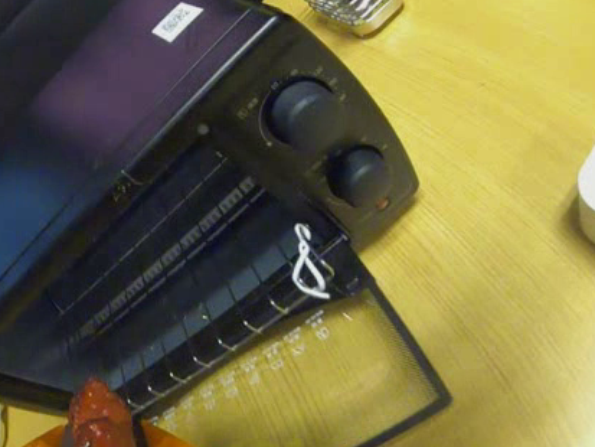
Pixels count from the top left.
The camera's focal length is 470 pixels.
Checking: how far is pixel (x=399, y=23) from my camera right now?

16.8 inches

How far away from the viewer does pixel (x=123, y=118) sit?

8.9 inches

Which one is more distant from the lens: pixel (x=447, y=110) or pixel (x=319, y=261)?

Pixel (x=447, y=110)

Quick check: how far is pixel (x=319, y=261) from pixel (x=200, y=69)?

5.9 inches

